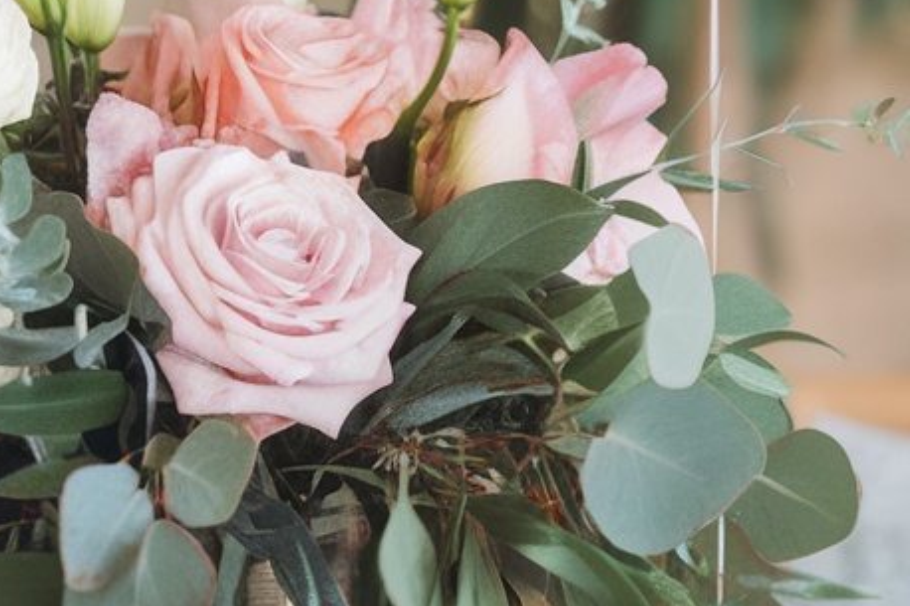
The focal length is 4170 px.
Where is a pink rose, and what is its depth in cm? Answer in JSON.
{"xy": [265, 285], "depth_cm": 112.3}
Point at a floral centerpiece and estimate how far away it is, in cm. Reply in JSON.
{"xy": [205, 448], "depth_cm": 109.1}
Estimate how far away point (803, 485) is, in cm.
116.7
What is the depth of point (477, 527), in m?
1.14
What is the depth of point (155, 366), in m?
1.14
